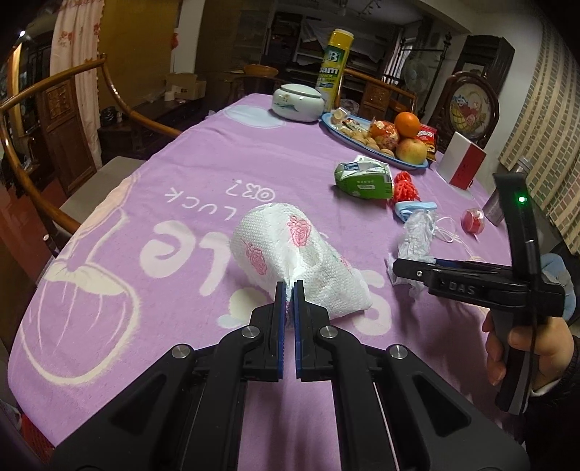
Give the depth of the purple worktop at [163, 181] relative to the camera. Approximately 9.6 in.
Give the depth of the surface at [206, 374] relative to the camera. Approximately 2.4 in.
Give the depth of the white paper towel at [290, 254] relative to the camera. Approximately 5.4 in.
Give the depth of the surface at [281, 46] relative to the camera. Approximately 140.5 in.
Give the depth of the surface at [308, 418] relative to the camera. Approximately 4.5 in.
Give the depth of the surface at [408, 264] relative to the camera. Approximately 7.6 in.
